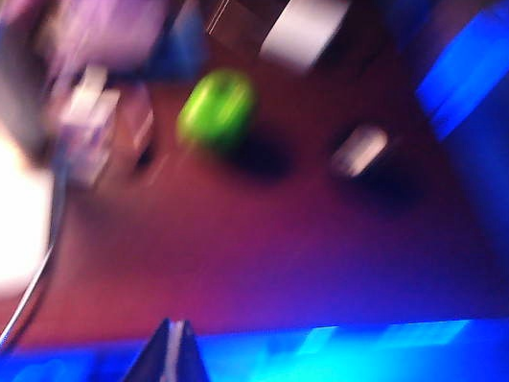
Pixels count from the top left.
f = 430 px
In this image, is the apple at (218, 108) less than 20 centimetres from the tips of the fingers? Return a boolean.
False

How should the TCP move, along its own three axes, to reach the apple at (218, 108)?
Right 0.7 centimetres, down 10.9 centimetres, forward 37.5 centimetres

